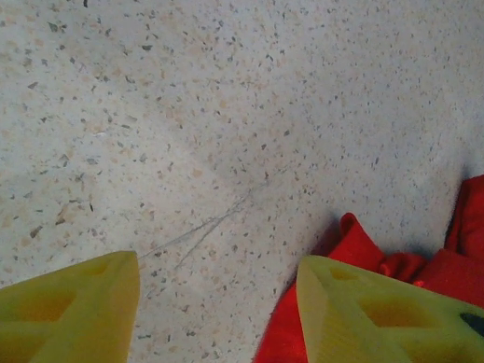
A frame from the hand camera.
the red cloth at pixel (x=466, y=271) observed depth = 26 centimeters.
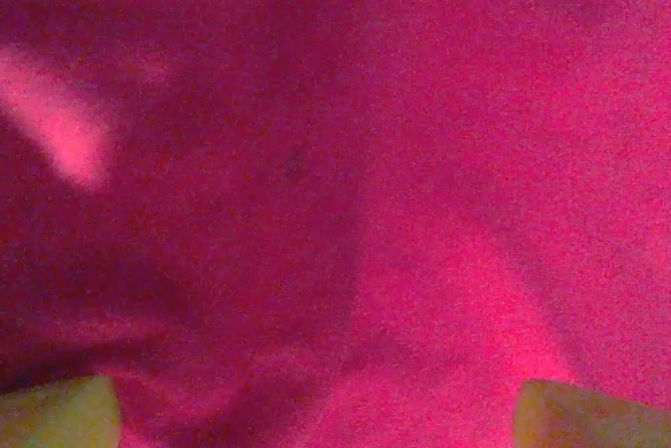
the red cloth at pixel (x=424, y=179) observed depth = 11 centimeters.
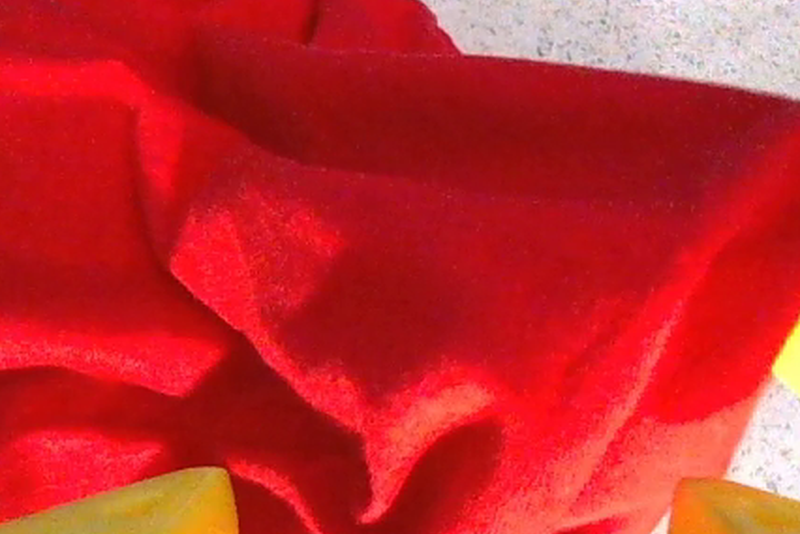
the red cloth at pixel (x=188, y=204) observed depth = 20 centimeters.
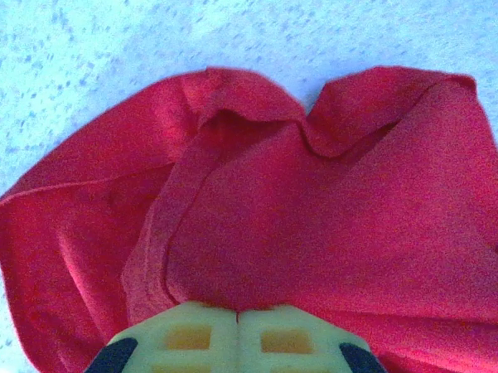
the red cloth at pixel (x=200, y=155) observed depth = 17 centimeters.
